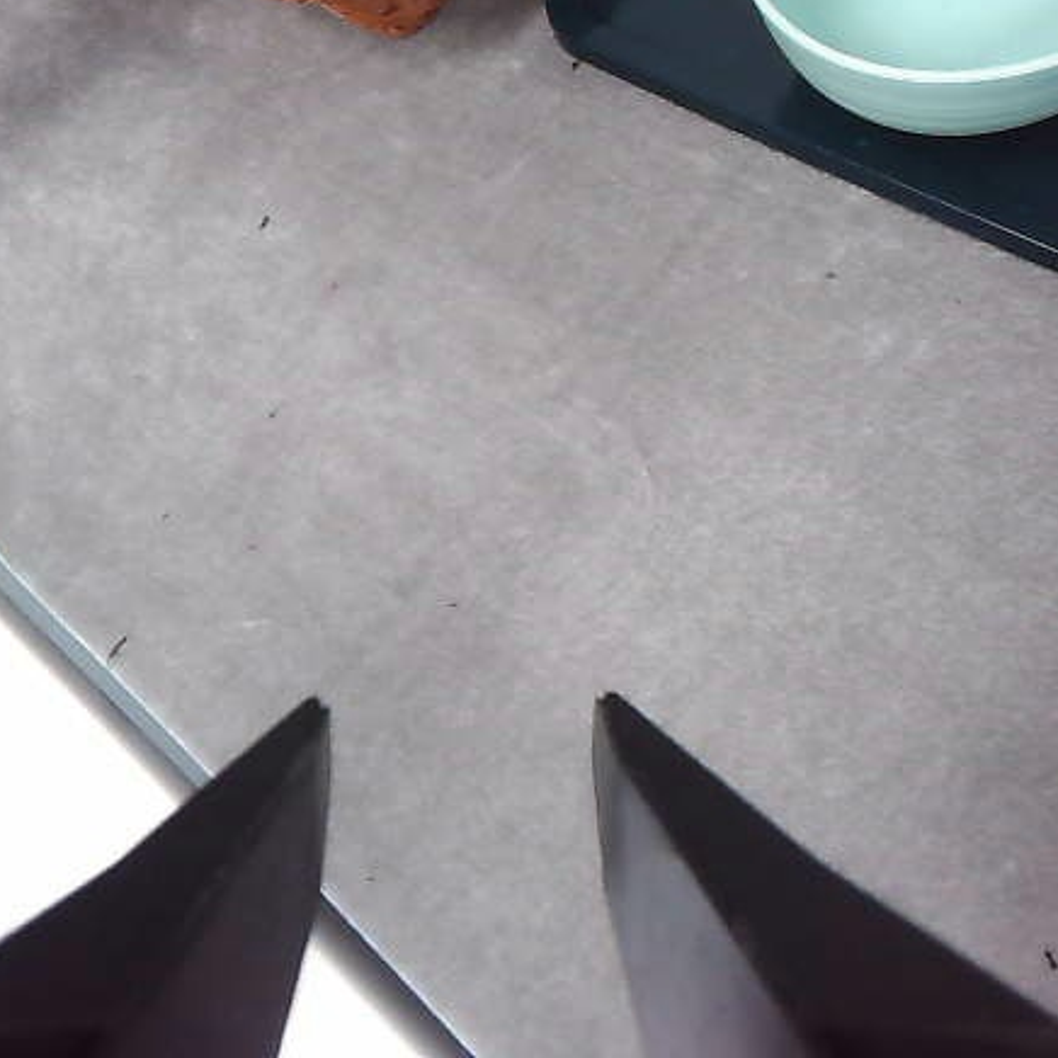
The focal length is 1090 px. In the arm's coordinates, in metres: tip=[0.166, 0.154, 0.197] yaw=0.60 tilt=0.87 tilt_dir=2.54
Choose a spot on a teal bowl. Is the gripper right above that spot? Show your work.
Teal bowl: pixel (940, 13)
Going straight down, the gripper lands at: (732, 859)
Offset right in the picture ≈ 0.085 m
Offset up in the picture ≈ 0.232 m
Picture right, in the arm's axes = (cos(yaw), sin(yaw)) = (cos(0.60), sin(0.60)) = (0.825, 0.565)
Picture up, in the arm's axes = (-sin(yaw), cos(yaw)) = (-0.565, 0.825)
Move = offset right × picture right + offset up × picture up = 0.085 × (0.825, 0.565) + 0.232 × (-0.565, 0.825) = (-0.061, 0.239) m
Goal = tip + move = (0.166, 0.154) + (-0.061, 0.239) = (0.105, 0.393) m
Distance to move = √((-0.061)² + 0.239²) = 0.247 m
Lined up (within 0.02 m)? 0.247 ≥ 0.02, so no
